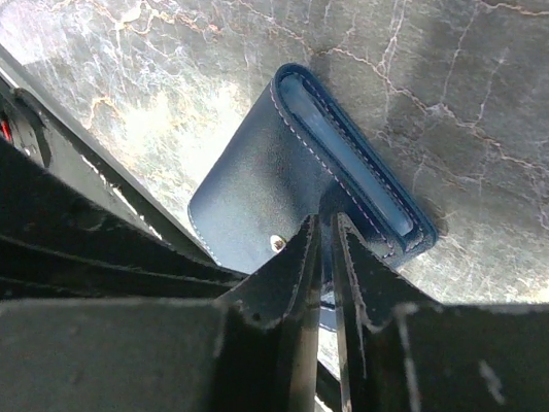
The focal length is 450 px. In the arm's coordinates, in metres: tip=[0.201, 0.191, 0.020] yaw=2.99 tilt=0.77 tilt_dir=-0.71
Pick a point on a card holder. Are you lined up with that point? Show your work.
Card holder: pixel (299, 159)
Where the gripper would land, going straight down: (359, 200)
Offset right in the image ≈ -0.015 m
Offset up in the image ≈ 0.018 m
Image right, in the arm's axes = (cos(yaw), sin(yaw)) = (cos(2.99), sin(2.99)) = (-0.989, 0.151)
Image up, in the arm's axes = (-sin(yaw), cos(yaw)) = (-0.151, -0.989)
Move = offset right × image right + offset up × image up = -0.015 × (-0.989, 0.151) + 0.018 × (-0.151, -0.989) = (0.012, -0.020) m
Goal = tip + move = (0.201, 0.191) + (0.012, -0.020) = (0.213, 0.171) m
Distance to move = √(0.012² + (-0.020)²) = 0.023 m
Lined up (within 0.02 m)? 0.023 ≥ 0.02, so no
